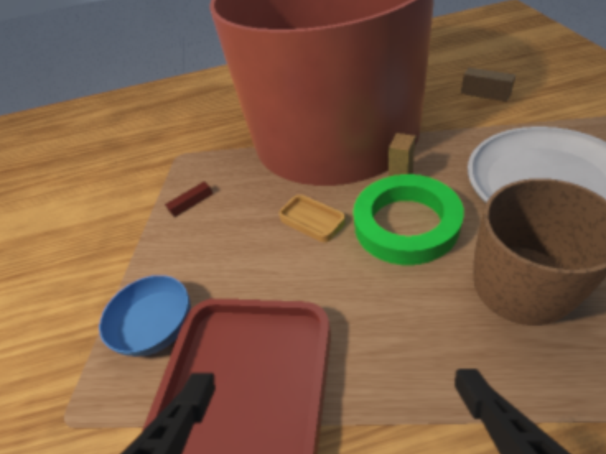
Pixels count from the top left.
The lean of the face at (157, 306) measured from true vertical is 90°.
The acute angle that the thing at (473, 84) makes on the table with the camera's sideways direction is 35°.
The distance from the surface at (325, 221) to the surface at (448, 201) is 0.136m.
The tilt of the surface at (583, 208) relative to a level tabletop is 89°.
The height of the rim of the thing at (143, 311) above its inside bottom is 0.019m.
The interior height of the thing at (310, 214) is 0.008m.
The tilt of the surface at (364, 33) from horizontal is 90°.
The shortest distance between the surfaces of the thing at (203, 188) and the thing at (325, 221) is 0.106m.
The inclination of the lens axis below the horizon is 46°.
